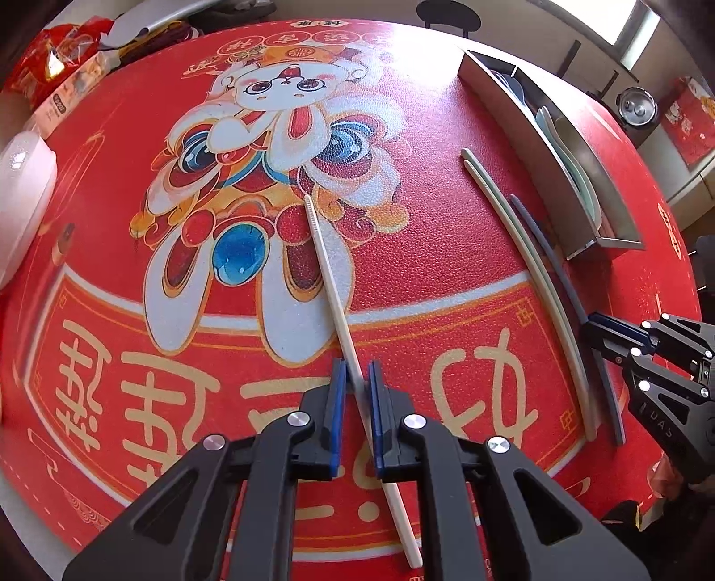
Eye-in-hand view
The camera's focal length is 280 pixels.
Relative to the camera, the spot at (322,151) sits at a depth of 17.5 cm.
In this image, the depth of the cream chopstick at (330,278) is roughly 14.5 cm.
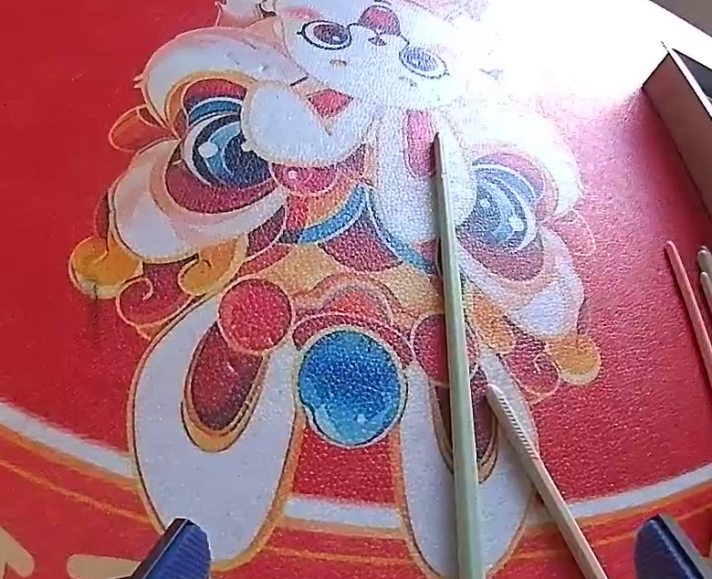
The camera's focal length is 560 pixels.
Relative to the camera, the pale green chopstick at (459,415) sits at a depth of 17.5 cm.
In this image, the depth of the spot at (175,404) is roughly 15.7 cm.
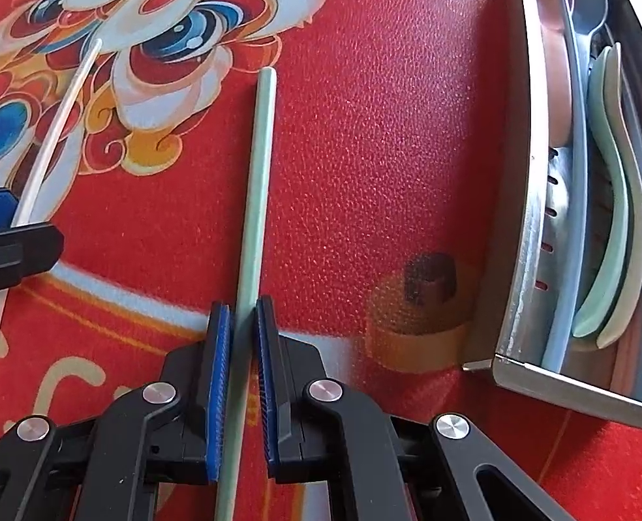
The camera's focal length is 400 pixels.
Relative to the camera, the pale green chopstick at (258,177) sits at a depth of 14.2 cm.
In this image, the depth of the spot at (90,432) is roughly 6.8 cm.
